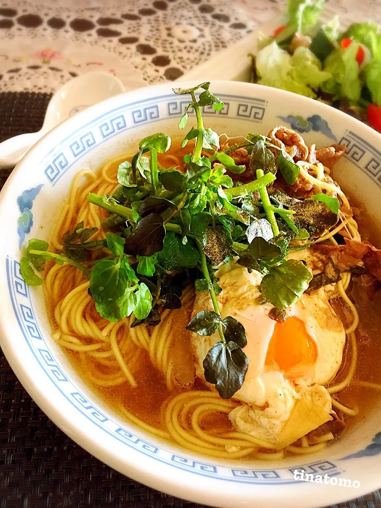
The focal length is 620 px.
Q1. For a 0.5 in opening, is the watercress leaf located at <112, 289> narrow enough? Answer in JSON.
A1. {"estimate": false}

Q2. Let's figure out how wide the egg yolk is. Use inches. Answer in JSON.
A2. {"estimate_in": 1.2}

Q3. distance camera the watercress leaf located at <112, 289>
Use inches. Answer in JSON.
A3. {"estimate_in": 10.7}

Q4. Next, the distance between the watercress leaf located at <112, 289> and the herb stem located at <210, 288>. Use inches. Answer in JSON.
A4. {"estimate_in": 1.8}

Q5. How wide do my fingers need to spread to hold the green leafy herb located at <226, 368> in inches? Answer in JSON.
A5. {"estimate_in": 0.7}

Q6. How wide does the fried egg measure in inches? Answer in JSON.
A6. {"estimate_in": 2.9}

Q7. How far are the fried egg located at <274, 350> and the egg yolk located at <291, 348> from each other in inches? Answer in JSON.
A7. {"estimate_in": 0.4}

